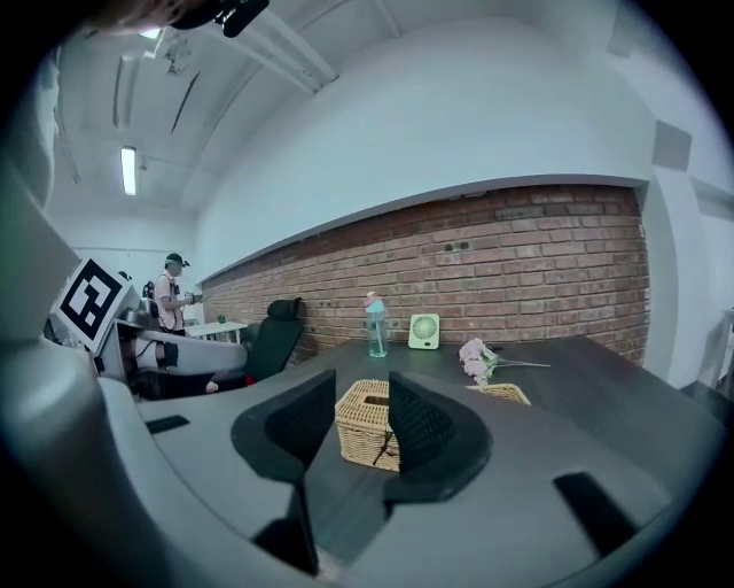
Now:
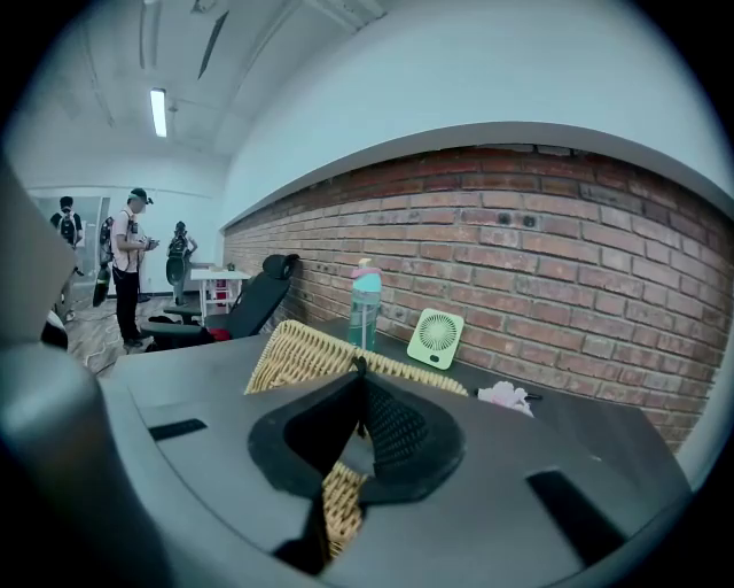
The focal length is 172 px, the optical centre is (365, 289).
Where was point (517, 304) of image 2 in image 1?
[469, 297]
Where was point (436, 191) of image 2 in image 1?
[401, 237]
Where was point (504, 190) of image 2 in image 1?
[445, 229]
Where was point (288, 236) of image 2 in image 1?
[284, 282]
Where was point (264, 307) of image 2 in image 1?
[284, 346]
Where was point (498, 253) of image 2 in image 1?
[449, 269]
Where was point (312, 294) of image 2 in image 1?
[320, 327]
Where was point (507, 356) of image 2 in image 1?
[473, 330]
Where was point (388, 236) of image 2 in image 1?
[374, 272]
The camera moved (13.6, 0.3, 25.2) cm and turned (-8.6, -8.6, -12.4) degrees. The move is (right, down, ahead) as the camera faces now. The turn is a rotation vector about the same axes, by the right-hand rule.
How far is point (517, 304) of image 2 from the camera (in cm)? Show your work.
In image 1: (469, 297)
Lens distortion: too large to triangulate
Estimated depth: about 38.9 cm
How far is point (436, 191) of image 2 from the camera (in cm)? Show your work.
In image 1: (401, 237)
Lens distortion: too large to triangulate
Estimated depth: about 51.4 cm
